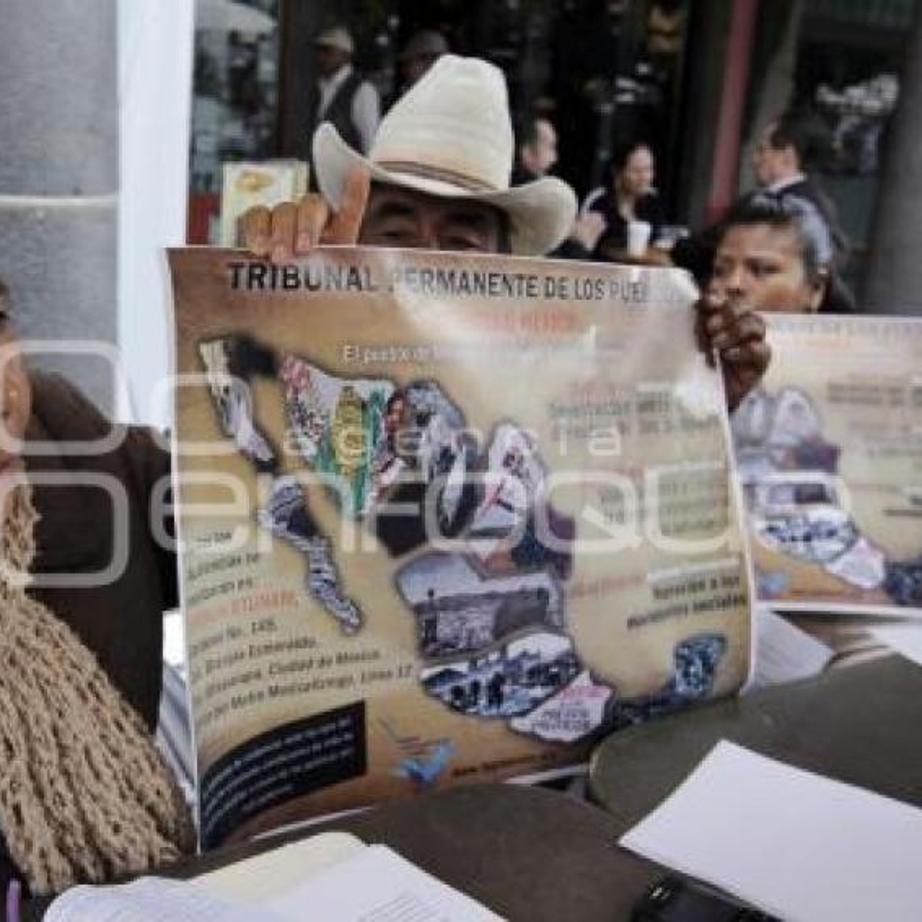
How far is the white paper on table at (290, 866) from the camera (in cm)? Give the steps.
Opposite edges: (217, 892), (363, 841)
Actual size ≈ 15.2 cm
Apparent size = √((363 − 217)² + (892 − 841)²) = 155 px
Focal length ≈ 1180 px
Distance from the camera = focal length × actual size ÷ apparent size = 1180 × 15.2 ÷ 155 = 115.7 cm
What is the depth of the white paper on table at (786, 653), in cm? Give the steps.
Opposite edges: (753, 653), (833, 653)
Actual size ≈ 13.1 cm
Apparent size = 833 − 753 = 80 px
Distance from the camera = focal length × actual size ÷ apparent size = 1180 × 13.1 ÷ 80 = 193.2 cm
